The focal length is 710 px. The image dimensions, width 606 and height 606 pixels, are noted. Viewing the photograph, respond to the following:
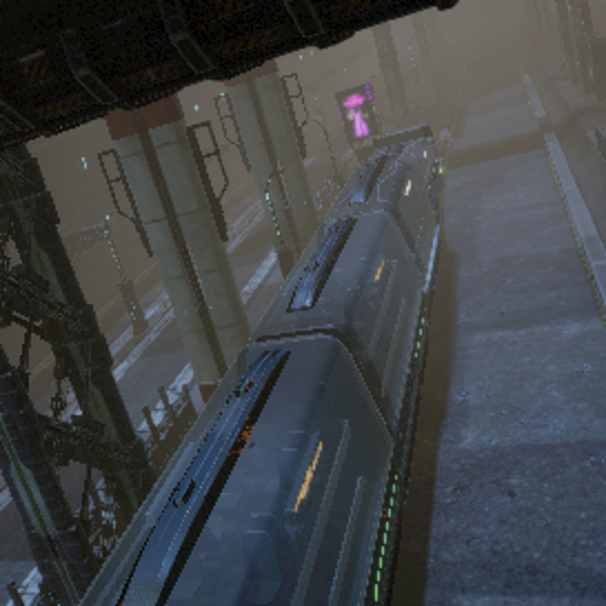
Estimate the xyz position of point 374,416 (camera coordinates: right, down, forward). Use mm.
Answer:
(1281, 2200, 14653)

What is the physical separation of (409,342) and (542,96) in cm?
5040

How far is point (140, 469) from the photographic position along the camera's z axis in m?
14.4

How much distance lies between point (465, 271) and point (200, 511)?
23866 millimetres

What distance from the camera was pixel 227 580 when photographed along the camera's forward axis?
10923 millimetres

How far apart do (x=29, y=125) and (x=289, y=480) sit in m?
6.84

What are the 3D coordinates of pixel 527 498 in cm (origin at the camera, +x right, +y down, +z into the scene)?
(493, 440, 1764)

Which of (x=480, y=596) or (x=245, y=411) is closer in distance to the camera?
(x=245, y=411)

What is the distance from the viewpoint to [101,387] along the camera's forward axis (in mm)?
13809

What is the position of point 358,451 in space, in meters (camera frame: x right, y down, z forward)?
(1.00, 2.99, 15.08)

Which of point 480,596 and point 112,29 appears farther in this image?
point 480,596

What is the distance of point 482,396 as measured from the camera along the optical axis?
22103 mm

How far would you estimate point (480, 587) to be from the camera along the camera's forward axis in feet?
50.9

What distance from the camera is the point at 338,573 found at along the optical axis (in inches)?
448

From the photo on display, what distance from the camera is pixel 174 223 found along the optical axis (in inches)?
782

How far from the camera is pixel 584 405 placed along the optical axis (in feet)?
67.4

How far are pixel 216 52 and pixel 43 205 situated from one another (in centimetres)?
590

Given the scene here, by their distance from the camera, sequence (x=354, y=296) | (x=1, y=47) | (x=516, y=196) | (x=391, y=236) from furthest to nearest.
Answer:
(x=516, y=196) → (x=391, y=236) → (x=354, y=296) → (x=1, y=47)

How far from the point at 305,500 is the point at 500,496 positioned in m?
8.85

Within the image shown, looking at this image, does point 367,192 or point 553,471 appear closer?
point 553,471

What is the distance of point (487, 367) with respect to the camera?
929 inches

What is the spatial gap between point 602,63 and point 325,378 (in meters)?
41.9

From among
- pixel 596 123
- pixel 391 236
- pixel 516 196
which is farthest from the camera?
pixel 596 123
